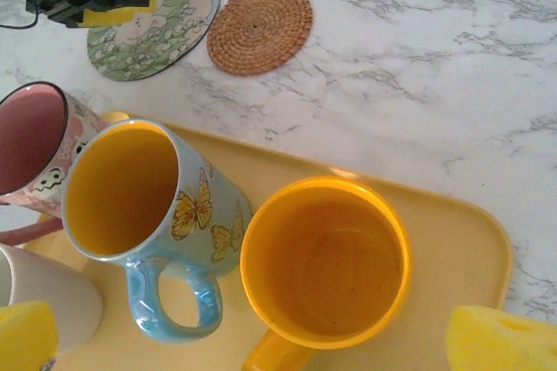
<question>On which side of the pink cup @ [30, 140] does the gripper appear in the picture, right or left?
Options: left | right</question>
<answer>right</answer>
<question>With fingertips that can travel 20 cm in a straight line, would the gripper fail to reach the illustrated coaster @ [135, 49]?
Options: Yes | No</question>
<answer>Yes</answer>
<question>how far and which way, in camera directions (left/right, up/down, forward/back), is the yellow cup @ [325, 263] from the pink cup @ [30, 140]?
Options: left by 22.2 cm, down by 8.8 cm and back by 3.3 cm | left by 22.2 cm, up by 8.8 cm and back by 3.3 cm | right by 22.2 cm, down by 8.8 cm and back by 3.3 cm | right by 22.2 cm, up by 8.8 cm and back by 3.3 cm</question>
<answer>right by 22.2 cm, down by 8.8 cm and back by 3.3 cm</answer>
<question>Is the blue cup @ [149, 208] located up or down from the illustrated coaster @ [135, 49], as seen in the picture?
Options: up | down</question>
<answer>down</answer>
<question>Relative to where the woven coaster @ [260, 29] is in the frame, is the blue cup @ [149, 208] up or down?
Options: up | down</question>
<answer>down</answer>
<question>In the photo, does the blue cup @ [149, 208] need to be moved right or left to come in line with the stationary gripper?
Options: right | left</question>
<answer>right</answer>
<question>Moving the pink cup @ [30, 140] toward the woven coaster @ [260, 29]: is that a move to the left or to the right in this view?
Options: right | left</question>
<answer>right</answer>
